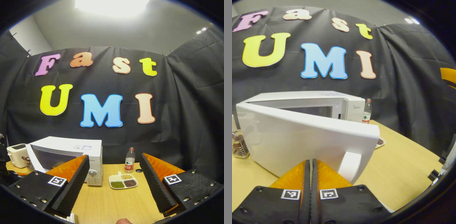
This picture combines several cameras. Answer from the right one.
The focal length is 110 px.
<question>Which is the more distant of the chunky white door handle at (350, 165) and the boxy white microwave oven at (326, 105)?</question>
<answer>The boxy white microwave oven.</answer>
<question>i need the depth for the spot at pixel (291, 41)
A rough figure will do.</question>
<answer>Around 21 in.</answer>
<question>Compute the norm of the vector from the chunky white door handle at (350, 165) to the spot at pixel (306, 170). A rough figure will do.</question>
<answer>Around 2 in.</answer>
